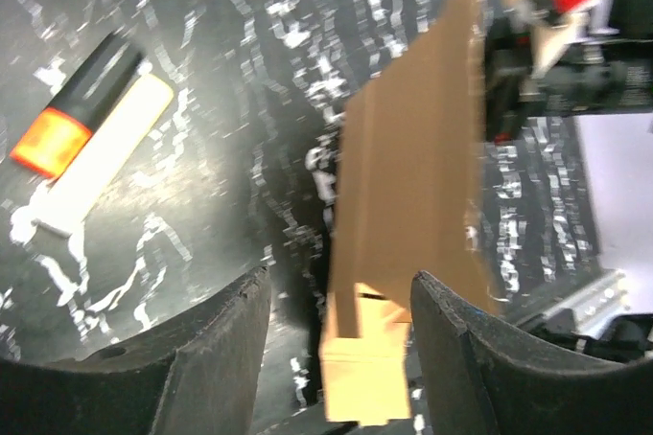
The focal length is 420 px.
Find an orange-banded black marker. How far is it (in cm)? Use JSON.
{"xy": [60, 131], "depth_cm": 24.5}
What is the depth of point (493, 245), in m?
0.52
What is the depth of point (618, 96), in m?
0.32
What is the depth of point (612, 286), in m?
0.70
